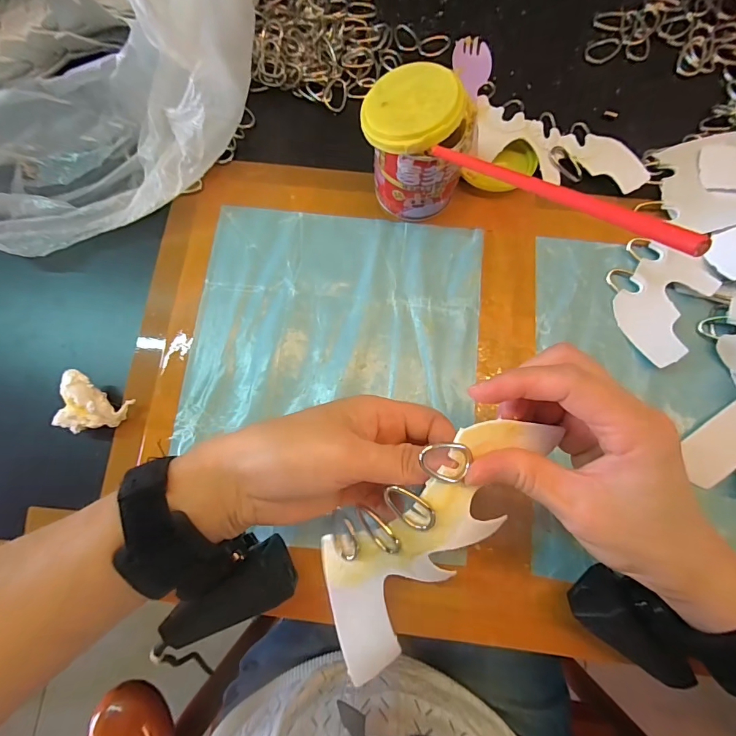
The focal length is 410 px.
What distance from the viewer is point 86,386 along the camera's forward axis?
0.281m

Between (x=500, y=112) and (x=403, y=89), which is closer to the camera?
(x=403, y=89)

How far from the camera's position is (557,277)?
1.018 ft

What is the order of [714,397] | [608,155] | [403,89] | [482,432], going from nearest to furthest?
1. [482,432]
2. [403,89]
3. [714,397]
4. [608,155]

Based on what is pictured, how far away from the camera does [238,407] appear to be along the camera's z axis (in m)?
0.295

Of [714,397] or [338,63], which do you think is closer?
[714,397]

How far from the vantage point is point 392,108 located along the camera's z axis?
0.256 metres

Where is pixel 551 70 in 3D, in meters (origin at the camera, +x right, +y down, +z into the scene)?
(0.158, -0.257, 0.351)

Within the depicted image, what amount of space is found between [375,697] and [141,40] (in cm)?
51.4

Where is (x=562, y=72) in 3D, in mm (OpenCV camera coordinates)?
(167, -254, 350)

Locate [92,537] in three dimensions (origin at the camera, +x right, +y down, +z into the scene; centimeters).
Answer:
(-12.5, 7.7, 18.5)

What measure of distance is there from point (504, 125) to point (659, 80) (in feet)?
0.493

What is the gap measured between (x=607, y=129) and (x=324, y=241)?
251mm

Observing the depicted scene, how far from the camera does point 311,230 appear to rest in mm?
324

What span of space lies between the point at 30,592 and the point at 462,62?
0.427m

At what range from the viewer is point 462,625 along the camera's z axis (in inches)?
10.38

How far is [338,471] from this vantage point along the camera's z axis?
0.188 metres

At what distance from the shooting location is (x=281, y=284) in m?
0.314

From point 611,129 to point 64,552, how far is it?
0.461 meters

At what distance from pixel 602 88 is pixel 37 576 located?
50.4cm

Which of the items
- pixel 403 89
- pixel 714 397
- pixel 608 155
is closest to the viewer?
pixel 403 89

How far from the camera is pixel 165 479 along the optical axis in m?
0.192

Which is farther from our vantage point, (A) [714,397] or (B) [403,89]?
(A) [714,397]
